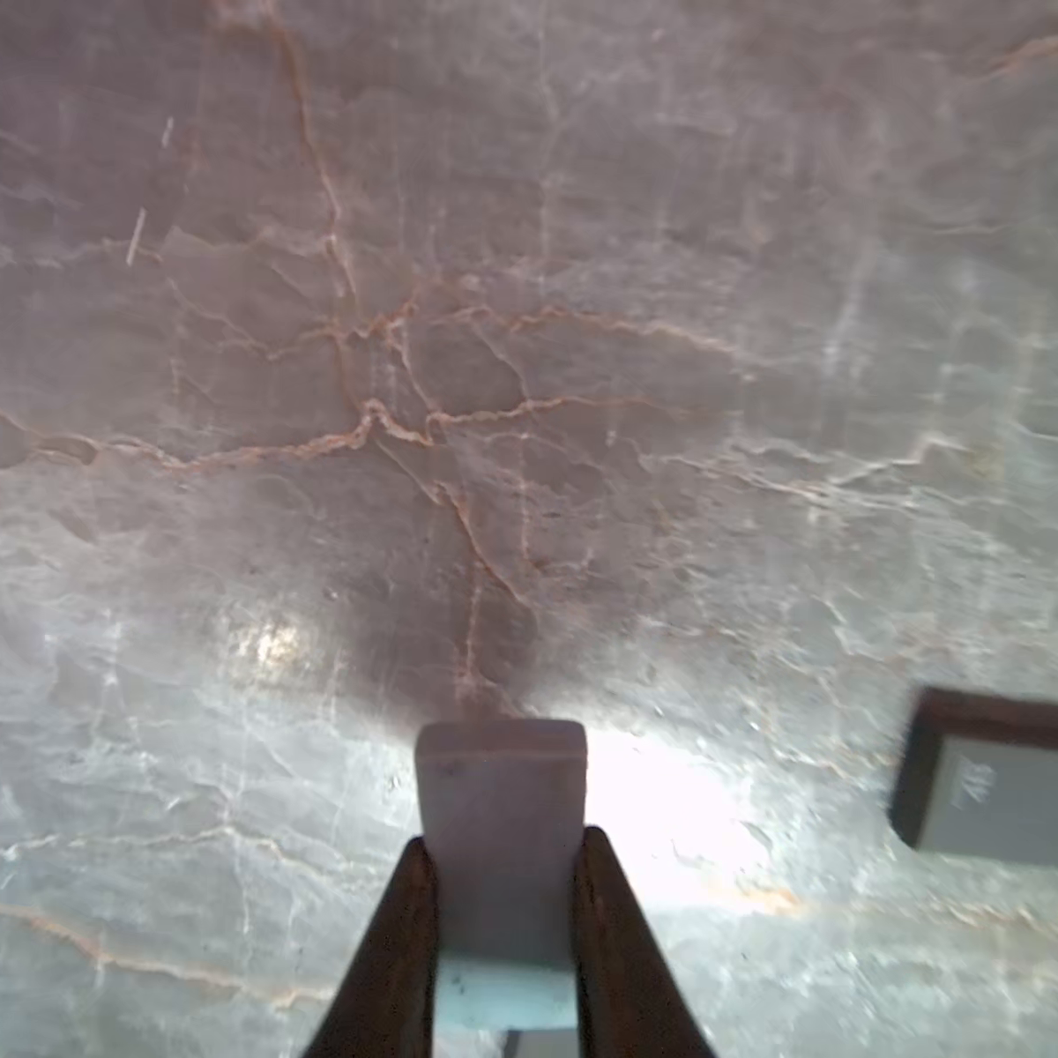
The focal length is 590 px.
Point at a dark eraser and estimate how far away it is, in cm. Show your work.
Position in the image: (1013, 795)
Opposite edges: (1016, 861), (1031, 729)
Apparent size = √((1031 - 1016)² + (861 - 729)²) = 133 px
Actual size ≈ 2.5 cm
Distance = focal length · actual size / apparent size = 590 · 2.5 / 133 = 11.1 cm
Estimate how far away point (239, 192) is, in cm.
10.6
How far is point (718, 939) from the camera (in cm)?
13.4
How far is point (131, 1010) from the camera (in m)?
0.139
